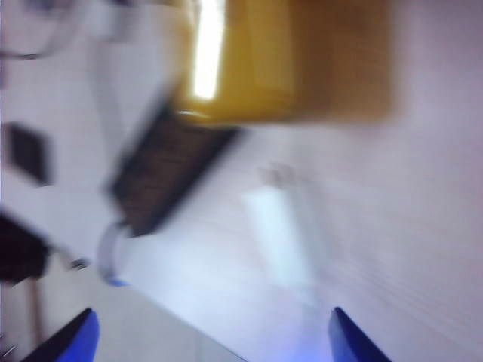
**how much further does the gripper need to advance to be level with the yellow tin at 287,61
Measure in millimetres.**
Roughly 65 millimetres.

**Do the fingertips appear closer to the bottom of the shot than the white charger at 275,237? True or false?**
True.

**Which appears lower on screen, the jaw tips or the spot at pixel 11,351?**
In the image, the spot at pixel 11,351 appears lower than the jaw tips.

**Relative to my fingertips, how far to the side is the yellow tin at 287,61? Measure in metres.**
Just about 0.022 metres right.

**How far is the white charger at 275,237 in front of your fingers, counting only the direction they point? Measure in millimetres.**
Something like 159 millimetres.

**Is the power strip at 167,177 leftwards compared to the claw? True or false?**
True.

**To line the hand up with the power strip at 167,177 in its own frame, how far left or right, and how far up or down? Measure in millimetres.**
To line the gripper up with the power strip at 167,177 in its own frame, it should move 69 millimetres left and 84 millimetres down.

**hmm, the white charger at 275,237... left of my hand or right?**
For the white charger at 275,237, it's right.

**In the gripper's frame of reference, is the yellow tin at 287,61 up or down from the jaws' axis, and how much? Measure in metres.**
For the arm to point straight at the yellow tin at 287,61, its up/down shift in the gripper's own frame is 0.054 metres up.

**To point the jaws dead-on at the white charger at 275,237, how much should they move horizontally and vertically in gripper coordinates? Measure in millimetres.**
The gripper should go 31 millimetres right and 111 millimetres down.

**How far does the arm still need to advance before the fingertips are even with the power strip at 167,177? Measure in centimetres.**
Estimated 21.1 centimetres.

